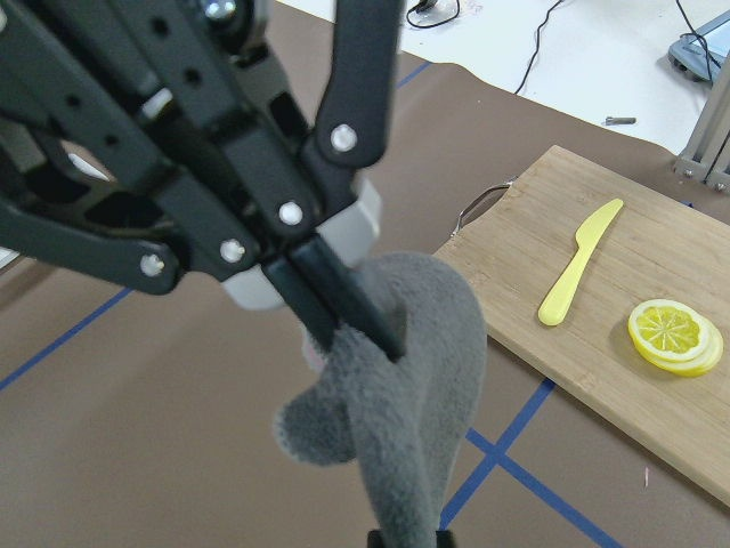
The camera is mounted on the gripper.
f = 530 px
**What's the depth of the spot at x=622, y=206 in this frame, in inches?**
21.2

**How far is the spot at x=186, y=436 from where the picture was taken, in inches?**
18.4

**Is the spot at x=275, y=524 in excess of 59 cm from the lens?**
nope

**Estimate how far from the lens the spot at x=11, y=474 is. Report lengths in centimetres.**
46.6

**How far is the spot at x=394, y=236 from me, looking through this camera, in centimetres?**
57.4

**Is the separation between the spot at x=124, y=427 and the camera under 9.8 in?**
nope

